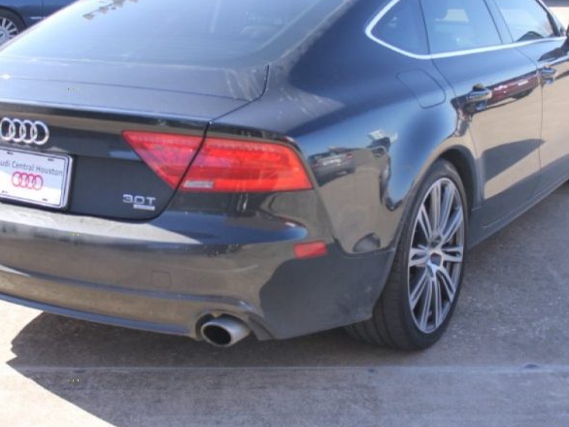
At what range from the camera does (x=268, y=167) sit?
11.0ft

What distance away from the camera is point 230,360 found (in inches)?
162

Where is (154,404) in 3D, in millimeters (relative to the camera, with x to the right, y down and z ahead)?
(-481, 707, 3740)

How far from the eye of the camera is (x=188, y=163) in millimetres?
3342

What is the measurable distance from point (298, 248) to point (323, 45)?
2.89 ft

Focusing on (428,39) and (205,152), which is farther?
(428,39)

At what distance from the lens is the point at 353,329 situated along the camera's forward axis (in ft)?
13.4

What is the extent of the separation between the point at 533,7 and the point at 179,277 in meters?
3.24

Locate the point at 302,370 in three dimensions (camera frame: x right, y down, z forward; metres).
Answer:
(0.07, 0.62, 4.03)

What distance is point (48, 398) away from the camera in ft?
12.4

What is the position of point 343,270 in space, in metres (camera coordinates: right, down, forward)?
(0.21, 0.20, 3.59)

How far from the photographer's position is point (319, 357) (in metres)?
4.14

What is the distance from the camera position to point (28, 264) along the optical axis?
3604 millimetres

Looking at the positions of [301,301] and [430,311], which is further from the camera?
[430,311]

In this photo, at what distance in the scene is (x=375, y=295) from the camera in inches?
150

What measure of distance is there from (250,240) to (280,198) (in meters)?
0.17

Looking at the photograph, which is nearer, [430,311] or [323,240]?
[323,240]

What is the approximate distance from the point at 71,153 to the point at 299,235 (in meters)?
0.85

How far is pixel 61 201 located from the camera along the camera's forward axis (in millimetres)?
3542

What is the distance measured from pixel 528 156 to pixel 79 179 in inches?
99.9

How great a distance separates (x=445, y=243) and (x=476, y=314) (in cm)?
47
